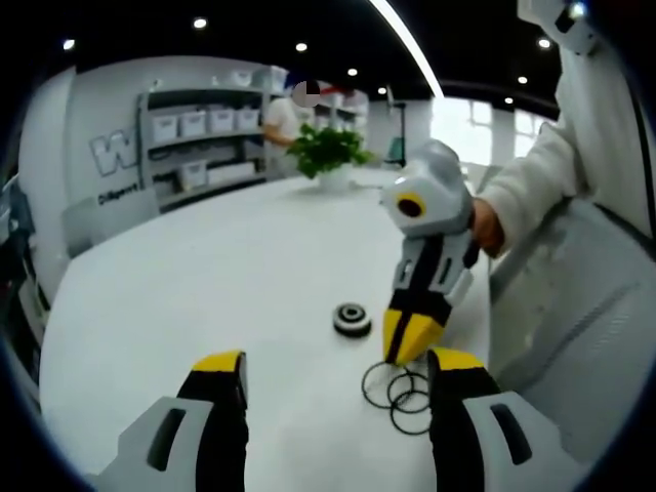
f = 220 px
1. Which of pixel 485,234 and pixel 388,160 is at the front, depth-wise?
Pixel 485,234
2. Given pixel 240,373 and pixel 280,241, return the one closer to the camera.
Pixel 240,373
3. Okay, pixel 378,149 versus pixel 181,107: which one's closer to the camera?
Pixel 181,107
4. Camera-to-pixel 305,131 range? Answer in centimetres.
Roughly 83.6 cm
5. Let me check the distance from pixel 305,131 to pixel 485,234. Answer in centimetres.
Roughly 86.1 cm
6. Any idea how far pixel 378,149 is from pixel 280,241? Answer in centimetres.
Roughly 482.7 cm
